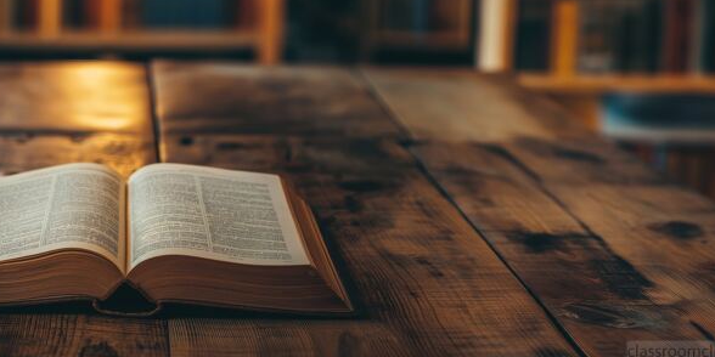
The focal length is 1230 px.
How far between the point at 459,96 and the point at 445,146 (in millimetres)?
424

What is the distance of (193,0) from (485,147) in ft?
6.41

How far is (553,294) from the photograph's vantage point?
1.09 metres

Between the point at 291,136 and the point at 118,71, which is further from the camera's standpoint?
the point at 118,71

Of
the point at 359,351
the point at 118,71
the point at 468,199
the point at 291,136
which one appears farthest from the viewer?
the point at 118,71

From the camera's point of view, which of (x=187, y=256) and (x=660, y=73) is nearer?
(x=187, y=256)

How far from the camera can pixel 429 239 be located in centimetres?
125

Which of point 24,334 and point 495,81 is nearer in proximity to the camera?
point 24,334

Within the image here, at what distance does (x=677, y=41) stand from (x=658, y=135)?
25 cm

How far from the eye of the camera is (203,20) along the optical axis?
3527mm

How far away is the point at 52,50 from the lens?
3.53m

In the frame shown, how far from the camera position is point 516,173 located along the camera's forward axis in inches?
62.4

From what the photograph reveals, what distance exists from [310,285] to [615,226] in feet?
1.41

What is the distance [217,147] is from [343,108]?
0.39 meters

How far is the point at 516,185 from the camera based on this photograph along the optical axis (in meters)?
1.52

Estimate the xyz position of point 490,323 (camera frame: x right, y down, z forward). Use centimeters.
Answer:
(11, 12, 101)

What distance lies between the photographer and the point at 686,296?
1.09 metres

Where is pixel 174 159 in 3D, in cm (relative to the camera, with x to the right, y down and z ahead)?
(-23, -2, 156)

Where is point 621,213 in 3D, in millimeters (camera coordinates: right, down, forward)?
(299, 39, 1390)

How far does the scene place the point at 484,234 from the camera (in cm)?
128

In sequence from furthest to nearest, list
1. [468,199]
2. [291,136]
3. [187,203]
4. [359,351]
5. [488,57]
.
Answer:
[488,57] > [291,136] > [468,199] > [187,203] > [359,351]

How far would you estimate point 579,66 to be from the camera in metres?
3.16

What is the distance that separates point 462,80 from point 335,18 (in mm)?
1342
